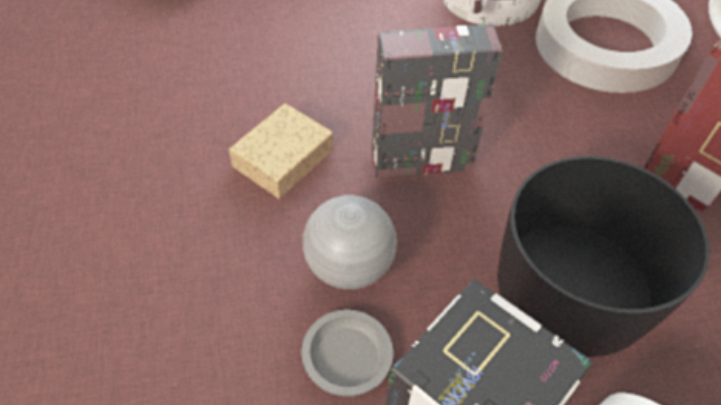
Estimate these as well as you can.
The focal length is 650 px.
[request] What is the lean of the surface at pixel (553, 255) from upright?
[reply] ~90°
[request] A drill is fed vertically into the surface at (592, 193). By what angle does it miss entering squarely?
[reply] ~86°
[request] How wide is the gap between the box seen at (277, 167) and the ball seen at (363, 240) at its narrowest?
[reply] ~4.5 centimeters
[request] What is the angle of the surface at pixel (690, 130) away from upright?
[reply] ~0°
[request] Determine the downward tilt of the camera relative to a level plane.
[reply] ~53°
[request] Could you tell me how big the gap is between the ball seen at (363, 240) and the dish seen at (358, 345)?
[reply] ~1.2 centimeters
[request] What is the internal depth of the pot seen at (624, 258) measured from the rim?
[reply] ~6.2 centimeters
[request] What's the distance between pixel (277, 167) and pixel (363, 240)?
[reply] ~10.3 centimeters
